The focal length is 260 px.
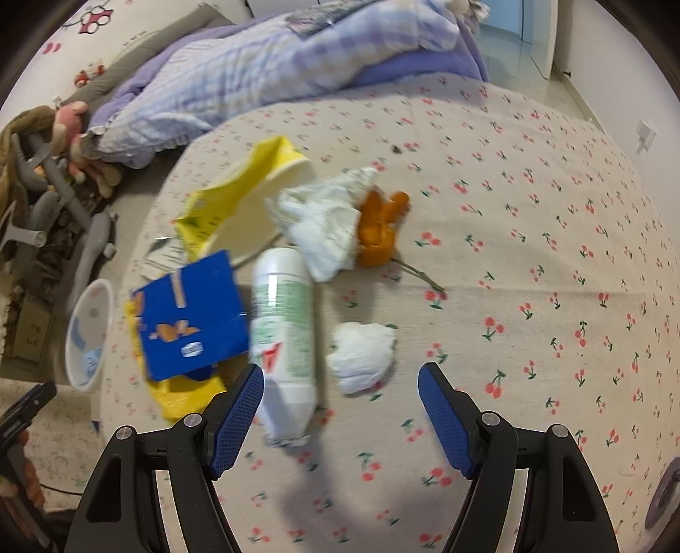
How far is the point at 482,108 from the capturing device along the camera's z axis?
225 mm

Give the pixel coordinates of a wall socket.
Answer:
(643,132)

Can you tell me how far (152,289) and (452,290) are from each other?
209mm

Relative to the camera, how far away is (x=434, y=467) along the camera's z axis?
4.86 inches

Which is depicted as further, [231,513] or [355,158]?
[355,158]

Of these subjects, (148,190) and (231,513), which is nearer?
(231,513)

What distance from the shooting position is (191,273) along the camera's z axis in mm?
158

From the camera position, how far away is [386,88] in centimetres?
26.5

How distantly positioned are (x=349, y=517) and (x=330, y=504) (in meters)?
0.015

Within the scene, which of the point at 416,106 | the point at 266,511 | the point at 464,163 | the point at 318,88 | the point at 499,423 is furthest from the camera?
the point at 318,88

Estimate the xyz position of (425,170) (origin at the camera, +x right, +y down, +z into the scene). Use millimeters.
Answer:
(73, -113, 202)

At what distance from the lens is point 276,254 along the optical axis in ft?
0.508

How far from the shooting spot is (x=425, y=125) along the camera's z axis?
22.6 cm

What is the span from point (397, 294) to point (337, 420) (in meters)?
0.088

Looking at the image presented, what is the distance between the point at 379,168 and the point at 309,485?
25.2 cm

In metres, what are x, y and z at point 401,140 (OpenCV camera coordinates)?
(0.059, -0.159, 0.223)

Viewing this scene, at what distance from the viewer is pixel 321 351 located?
164 millimetres

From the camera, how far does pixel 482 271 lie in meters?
0.162
